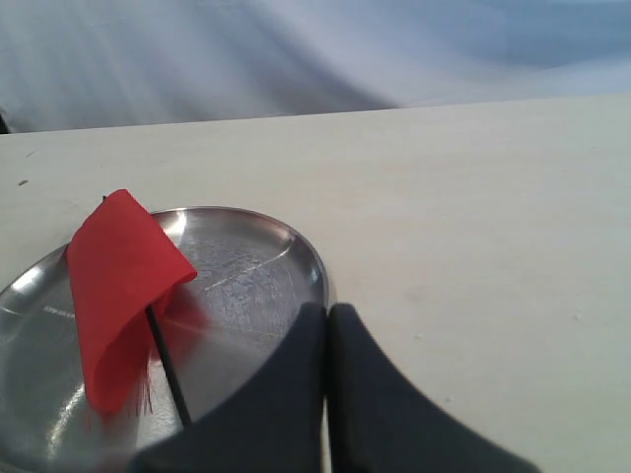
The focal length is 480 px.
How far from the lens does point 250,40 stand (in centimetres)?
92.5

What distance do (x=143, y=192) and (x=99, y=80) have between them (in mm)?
649

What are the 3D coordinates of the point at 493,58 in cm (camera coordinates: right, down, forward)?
(33.8, -29.9, 92.3)

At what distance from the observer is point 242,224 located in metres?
0.459

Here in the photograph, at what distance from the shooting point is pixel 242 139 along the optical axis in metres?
0.651

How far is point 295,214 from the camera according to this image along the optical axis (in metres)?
0.490

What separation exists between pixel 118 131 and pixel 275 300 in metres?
0.453

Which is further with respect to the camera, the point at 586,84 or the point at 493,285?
the point at 586,84

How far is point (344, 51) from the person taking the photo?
91.1 centimetres

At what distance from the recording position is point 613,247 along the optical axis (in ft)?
1.339

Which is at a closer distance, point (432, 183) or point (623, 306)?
point (623, 306)

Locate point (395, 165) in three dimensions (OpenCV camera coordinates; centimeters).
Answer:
(9.4, -6.0, 55.7)

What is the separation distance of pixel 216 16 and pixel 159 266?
0.686 metres

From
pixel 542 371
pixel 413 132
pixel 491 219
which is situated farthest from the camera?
pixel 413 132

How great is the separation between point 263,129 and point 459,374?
450 mm

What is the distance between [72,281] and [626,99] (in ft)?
2.250

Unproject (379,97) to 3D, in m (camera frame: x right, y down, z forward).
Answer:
(0.128, -0.236, 0.958)

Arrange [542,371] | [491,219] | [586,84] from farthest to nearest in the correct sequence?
[586,84], [491,219], [542,371]

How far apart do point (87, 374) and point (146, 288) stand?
68 mm

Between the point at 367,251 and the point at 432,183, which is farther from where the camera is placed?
the point at 432,183

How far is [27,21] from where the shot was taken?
1.045 meters

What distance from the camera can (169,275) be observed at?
1.191 feet

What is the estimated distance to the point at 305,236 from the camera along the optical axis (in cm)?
45.8
